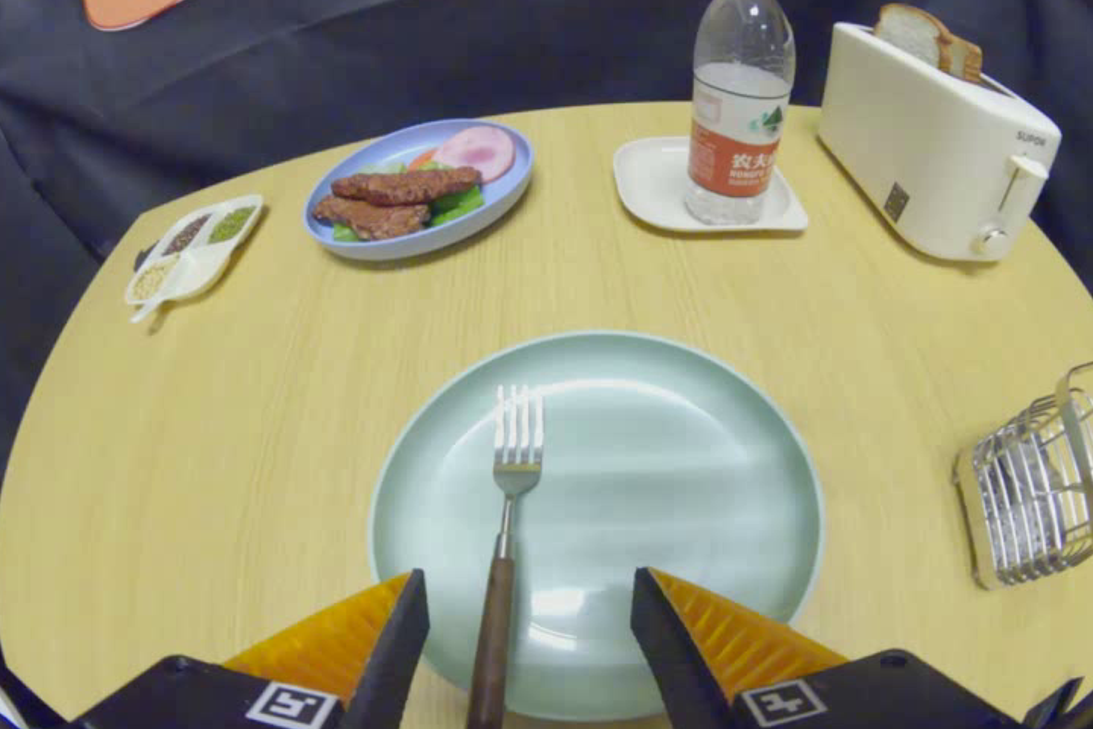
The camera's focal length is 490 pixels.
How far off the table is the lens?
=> 238 mm
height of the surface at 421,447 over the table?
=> 20 mm
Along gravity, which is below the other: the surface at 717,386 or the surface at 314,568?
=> The surface at 314,568
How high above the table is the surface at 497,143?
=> 24 mm
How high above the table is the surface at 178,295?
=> 16 mm
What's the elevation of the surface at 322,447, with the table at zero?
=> 0 mm
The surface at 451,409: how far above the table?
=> 21 mm
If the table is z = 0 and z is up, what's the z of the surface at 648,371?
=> 16 mm
